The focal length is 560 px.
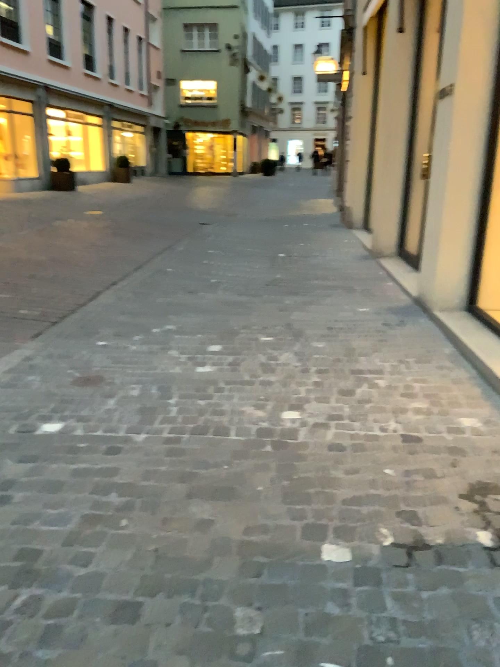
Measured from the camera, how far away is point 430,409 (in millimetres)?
2871

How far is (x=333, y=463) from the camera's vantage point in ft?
7.84

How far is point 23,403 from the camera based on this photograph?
3047mm

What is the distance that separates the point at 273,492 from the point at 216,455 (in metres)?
0.37

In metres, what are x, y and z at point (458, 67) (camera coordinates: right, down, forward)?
(1.48, -1.82, 3.93)

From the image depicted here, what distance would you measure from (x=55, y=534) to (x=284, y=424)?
1183mm

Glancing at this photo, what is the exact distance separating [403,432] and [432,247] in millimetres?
2131

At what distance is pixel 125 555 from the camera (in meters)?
1.84

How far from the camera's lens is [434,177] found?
428 cm

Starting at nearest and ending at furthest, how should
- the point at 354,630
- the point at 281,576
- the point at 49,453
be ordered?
the point at 354,630 < the point at 281,576 < the point at 49,453

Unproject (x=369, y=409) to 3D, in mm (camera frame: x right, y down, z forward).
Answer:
(628, 431, 2893)

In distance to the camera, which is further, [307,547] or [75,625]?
[307,547]

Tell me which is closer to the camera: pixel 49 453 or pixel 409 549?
pixel 409 549

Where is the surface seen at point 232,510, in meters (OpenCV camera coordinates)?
(-0.06, 0.68, 2.06)

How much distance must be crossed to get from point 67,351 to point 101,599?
7.86 ft

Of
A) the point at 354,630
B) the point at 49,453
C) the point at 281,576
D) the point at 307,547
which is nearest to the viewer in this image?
the point at 354,630

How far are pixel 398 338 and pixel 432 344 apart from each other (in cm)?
24

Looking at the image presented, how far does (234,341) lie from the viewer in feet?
13.0

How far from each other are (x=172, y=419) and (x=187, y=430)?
0.14 metres

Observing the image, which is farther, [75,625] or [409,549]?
[409,549]

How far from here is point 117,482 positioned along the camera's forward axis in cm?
226

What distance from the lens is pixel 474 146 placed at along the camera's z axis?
13.2 feet

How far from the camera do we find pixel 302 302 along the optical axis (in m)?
4.99
